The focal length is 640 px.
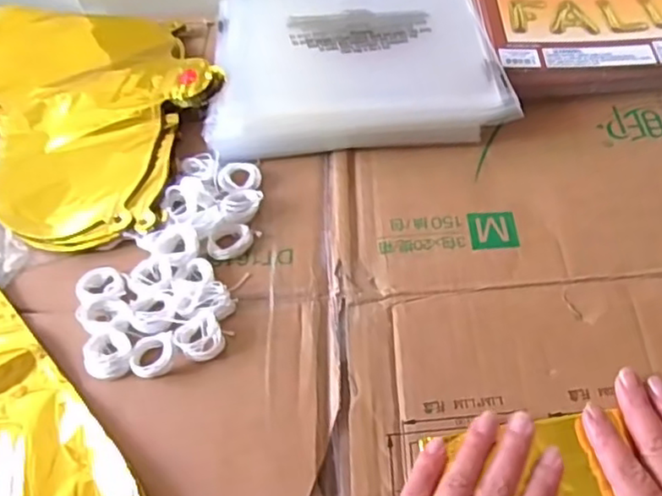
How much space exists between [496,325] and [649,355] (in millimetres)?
97

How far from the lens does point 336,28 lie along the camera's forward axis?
1.833 ft

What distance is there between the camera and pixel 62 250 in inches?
18.66

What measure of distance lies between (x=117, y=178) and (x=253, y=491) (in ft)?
0.83

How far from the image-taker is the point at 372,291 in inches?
16.54

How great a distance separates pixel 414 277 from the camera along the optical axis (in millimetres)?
421

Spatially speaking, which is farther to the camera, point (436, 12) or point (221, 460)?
point (436, 12)

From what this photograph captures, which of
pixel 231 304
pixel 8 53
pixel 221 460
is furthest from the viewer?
pixel 8 53

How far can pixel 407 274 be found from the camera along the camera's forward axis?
0.42 m

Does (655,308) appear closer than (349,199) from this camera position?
Yes

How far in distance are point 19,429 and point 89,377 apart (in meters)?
0.04

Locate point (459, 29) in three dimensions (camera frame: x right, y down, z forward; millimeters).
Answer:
(111, -185, 540)

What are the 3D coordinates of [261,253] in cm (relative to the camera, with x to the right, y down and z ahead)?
(-4.5, 0.5, 45.5)

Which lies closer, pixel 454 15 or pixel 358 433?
pixel 358 433

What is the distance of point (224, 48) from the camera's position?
569 millimetres

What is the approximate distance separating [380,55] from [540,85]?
0.13 m

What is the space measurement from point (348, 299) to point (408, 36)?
25.3 cm

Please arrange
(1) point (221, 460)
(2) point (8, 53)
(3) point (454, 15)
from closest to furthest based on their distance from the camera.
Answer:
(1) point (221, 460) → (3) point (454, 15) → (2) point (8, 53)

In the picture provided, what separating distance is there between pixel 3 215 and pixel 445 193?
12.17 inches

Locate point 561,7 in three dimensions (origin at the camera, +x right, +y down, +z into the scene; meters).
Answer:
(0.205, -0.214, 0.548)

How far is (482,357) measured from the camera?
383 mm

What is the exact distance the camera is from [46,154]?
20.28 inches

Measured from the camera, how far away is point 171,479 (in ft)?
1.18
